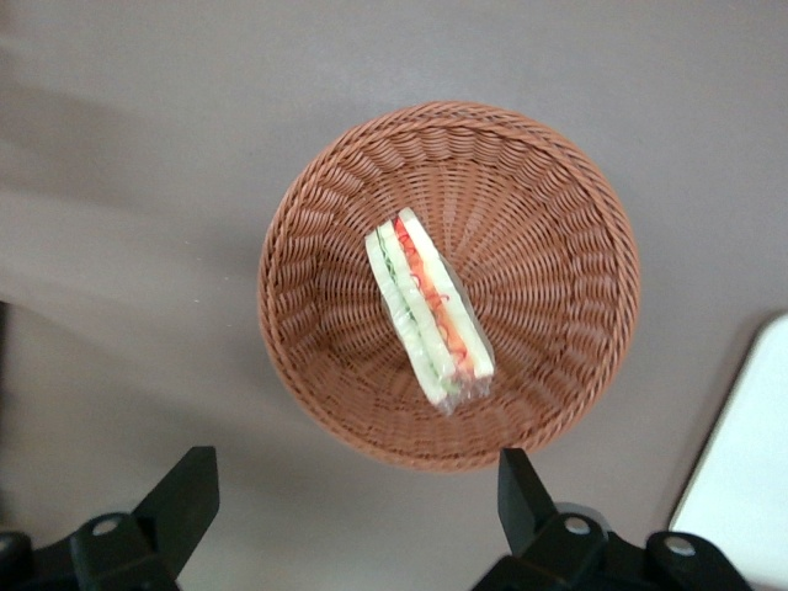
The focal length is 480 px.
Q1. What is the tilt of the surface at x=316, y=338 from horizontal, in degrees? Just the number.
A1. 57

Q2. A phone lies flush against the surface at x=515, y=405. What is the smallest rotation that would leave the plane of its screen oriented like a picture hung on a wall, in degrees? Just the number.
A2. 33

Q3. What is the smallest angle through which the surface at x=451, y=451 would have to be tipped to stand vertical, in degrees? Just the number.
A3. 36

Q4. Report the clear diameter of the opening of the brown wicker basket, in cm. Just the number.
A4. 27.3

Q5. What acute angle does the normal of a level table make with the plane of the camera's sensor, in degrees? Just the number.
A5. 77

